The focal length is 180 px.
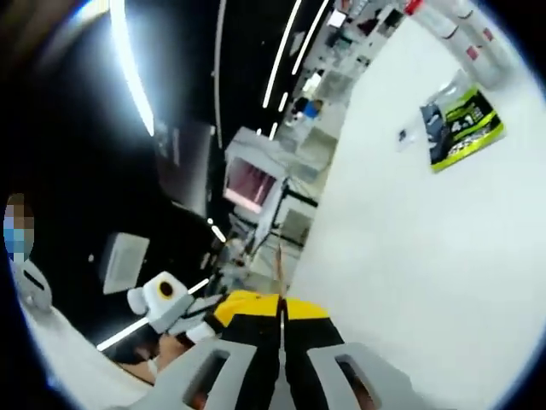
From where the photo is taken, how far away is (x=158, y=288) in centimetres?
18.1

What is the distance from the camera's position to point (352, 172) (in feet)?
1.377

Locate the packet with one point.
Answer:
(461, 128)

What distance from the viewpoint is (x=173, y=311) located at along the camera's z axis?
0.180m

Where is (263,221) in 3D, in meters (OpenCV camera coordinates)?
(-0.089, 0.034, 0.759)

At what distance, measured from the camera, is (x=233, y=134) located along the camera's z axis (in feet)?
14.443

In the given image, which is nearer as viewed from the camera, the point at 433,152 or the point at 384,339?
the point at 384,339

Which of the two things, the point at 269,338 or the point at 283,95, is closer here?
the point at 269,338

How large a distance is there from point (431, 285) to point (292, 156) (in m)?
4.049

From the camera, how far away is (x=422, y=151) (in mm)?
187

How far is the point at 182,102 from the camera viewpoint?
2089mm

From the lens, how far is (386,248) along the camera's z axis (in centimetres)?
20.3

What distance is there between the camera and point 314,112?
8.522ft

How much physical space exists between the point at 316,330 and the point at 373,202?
26.3cm

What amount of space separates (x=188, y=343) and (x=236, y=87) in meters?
4.300

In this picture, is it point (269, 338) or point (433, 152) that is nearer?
point (269, 338)

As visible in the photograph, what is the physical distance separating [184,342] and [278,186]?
0.610 metres

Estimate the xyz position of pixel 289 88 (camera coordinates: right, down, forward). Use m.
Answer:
(0.152, -3.681, 4.413)
